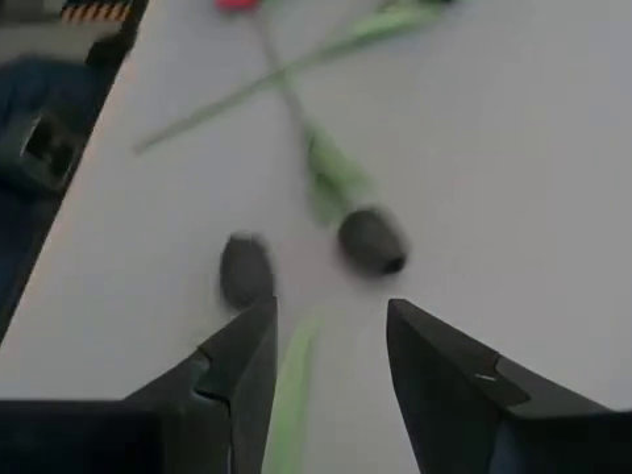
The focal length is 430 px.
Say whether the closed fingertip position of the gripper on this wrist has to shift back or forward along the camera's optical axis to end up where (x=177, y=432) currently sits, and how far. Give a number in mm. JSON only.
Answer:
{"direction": "back", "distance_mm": 72}

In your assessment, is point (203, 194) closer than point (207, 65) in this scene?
Yes

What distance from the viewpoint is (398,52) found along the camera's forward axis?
1.198ft

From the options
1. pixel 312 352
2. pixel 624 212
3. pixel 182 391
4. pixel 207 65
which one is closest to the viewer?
pixel 182 391

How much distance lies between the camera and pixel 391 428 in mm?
228

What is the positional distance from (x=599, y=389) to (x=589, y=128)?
0.597 ft

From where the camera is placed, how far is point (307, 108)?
1.134 ft

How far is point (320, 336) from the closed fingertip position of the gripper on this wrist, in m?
0.151

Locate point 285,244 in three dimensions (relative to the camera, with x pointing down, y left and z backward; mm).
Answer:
(5, 21, -288)

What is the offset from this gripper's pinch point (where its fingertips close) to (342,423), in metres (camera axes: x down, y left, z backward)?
(0.082, -0.009, -0.122)

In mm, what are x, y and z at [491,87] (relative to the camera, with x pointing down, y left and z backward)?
(-116, -136, -335)

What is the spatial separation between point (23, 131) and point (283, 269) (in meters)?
0.221

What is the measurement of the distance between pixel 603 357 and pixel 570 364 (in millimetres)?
18

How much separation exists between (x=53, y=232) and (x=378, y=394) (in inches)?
10.41

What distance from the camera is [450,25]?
0.374 metres

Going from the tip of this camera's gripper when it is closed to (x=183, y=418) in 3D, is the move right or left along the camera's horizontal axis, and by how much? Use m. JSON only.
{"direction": "left", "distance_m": 0.017}

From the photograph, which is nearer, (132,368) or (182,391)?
(182,391)

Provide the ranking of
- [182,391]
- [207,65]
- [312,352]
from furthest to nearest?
1. [207,65]
2. [312,352]
3. [182,391]

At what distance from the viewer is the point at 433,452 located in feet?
0.262

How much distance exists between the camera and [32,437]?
34 millimetres

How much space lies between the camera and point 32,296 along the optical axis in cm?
28.9

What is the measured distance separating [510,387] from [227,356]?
44mm

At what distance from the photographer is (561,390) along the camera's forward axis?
0.210ft

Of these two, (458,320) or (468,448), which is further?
(458,320)

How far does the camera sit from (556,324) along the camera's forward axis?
0.246 m

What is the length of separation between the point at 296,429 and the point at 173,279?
0.127 meters

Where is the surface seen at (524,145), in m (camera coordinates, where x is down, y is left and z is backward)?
(-0.065, -0.147, -0.307)
